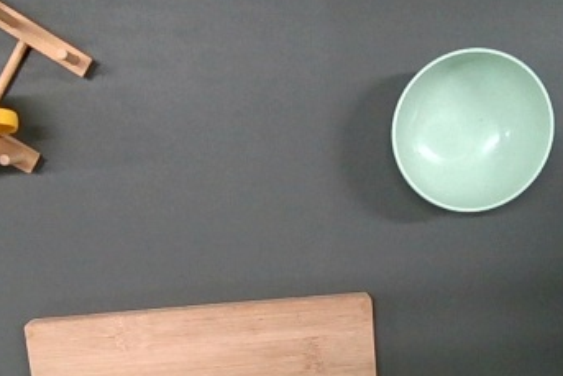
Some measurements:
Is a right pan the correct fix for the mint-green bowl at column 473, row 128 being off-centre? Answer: Yes
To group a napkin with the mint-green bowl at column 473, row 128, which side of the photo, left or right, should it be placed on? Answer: Right
